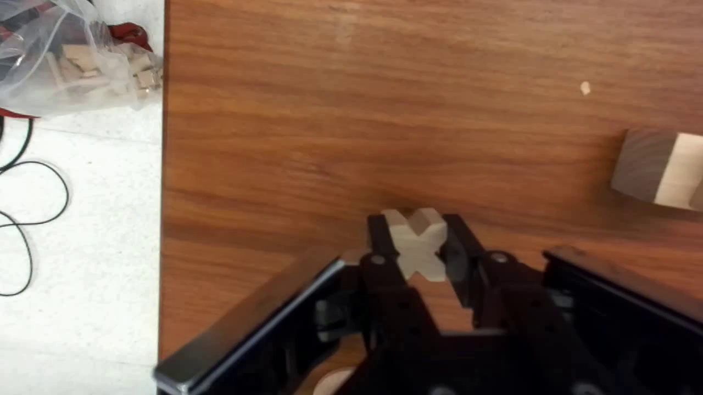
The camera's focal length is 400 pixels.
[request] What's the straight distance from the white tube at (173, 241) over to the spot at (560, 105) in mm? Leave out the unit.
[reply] Not in view
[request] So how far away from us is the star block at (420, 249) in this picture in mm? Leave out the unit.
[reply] 161
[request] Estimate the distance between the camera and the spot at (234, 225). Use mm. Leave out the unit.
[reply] 197
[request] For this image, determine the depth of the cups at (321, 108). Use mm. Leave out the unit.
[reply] Not in the image
